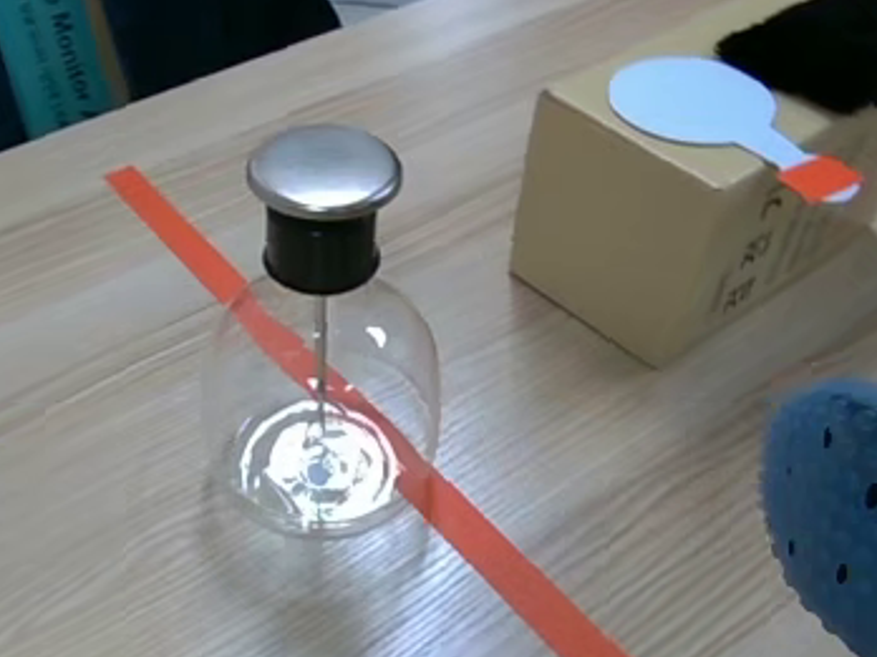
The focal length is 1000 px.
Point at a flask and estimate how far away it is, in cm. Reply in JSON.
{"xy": [313, 464], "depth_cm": 36.8}
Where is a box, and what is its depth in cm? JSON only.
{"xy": [653, 237], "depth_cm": 41.9}
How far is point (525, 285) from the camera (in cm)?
49.7
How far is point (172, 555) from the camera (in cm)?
39.3
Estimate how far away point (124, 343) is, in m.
0.477
